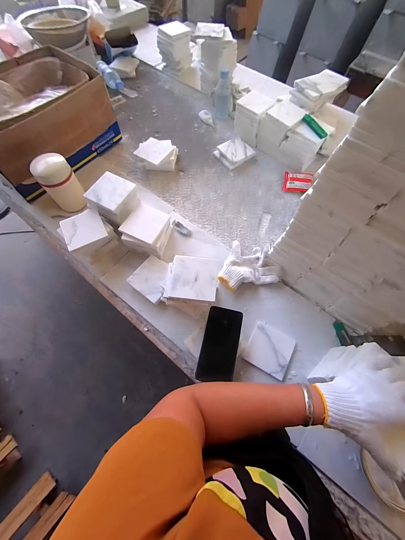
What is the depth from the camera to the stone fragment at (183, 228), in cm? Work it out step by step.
Edges: (172, 221), (191, 236)
Real size parallel to the image plane ≈ 7.3 cm
Size in the image = √((191 − 172)² + (236 − 221)²) = 24 px
Focal length ≈ 220 px
Distance from the camera = focal length × real size / size in the image = 220 × 7.3 / 24 = 66.9 cm
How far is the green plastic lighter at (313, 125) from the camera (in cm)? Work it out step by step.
Edges: (304, 115), (325, 137)
Real size parallel to the image plane ≈ 9.9 cm
Size in the image = √((325 − 304)² + (137 − 115)²) = 30 px
Distance from the camera = focal length × real size / size in the image = 220 × 9.9 / 30 = 72.6 cm
